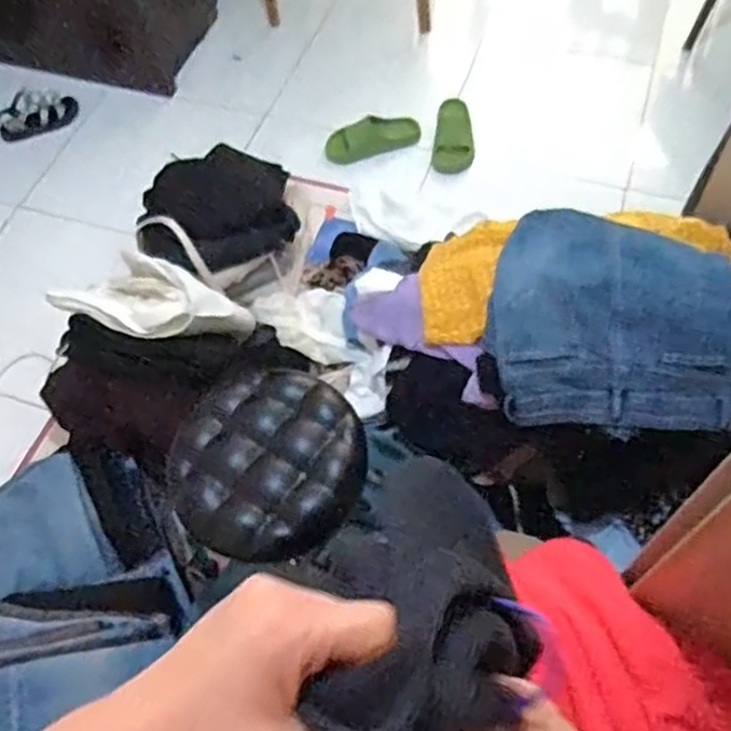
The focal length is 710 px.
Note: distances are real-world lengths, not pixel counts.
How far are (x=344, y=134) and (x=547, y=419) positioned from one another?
3.152 ft

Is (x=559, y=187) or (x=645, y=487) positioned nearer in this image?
(x=645, y=487)

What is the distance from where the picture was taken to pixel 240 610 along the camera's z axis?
11.15 inches

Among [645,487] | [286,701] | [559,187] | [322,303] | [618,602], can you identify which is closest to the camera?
[286,701]

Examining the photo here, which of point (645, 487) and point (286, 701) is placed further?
point (645, 487)

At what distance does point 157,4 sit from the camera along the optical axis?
6.617ft

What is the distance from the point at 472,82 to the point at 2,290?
4.389 ft

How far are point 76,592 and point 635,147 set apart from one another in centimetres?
163.3

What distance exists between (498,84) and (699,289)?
3.717ft

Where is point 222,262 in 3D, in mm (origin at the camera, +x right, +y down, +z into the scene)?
(-309, -223, 1536)

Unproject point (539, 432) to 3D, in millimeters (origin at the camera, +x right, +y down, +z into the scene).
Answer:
(313, 121, 1277)

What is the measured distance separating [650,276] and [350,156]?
0.94 meters

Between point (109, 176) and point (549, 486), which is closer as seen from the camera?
point (549, 486)

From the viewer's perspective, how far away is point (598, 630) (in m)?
0.93

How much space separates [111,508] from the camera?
120.9cm

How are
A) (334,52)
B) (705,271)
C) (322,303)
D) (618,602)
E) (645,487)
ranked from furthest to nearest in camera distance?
(334,52) → (322,303) → (645,487) → (705,271) → (618,602)

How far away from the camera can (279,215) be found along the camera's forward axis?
1.56 m

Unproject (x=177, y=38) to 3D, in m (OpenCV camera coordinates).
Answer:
(-0.563, -0.980, 2.125)

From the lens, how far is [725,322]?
107.0 centimetres

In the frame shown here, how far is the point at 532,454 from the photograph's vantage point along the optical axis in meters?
1.28

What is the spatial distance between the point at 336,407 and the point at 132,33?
150.0 cm

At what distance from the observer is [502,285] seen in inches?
46.46

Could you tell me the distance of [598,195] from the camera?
171.0cm
